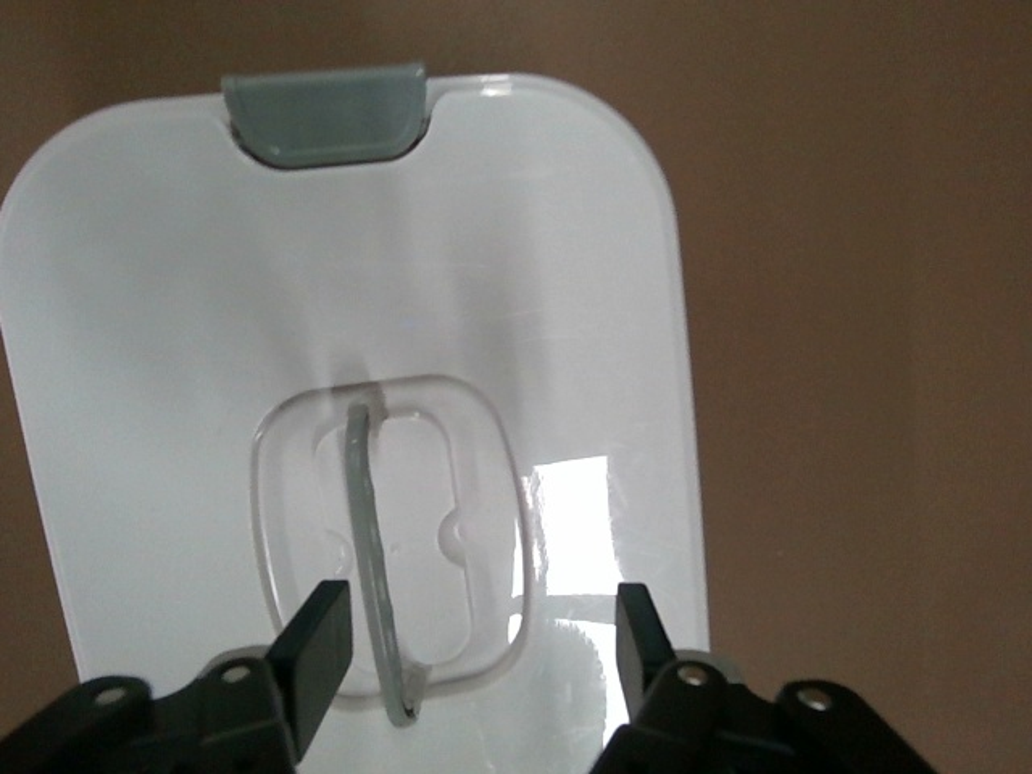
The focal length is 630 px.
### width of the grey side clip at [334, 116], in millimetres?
28

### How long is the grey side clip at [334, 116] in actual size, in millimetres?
62

